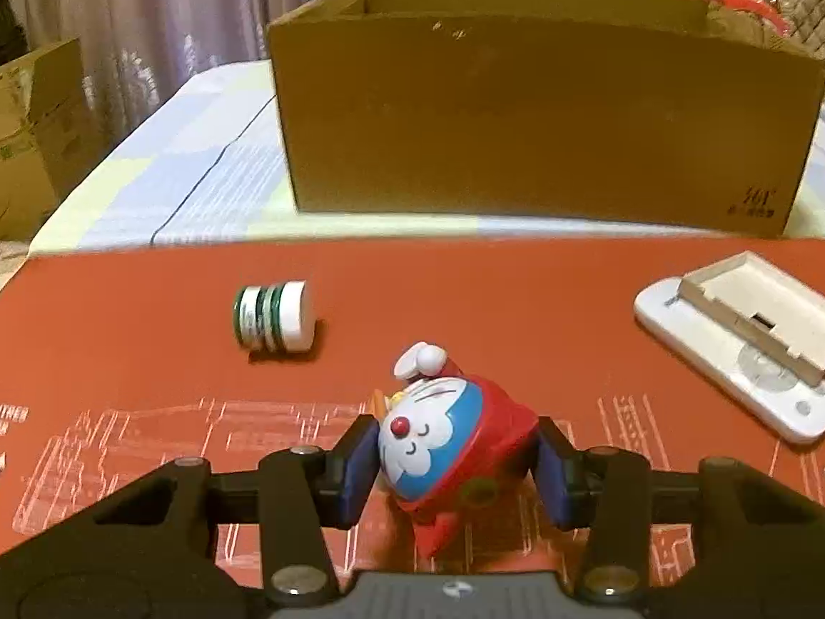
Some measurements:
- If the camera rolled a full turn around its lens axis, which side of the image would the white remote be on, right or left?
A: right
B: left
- A: right
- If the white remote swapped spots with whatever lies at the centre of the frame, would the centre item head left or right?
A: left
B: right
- B: right
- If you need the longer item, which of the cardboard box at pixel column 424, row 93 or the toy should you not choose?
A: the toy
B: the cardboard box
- A: the toy
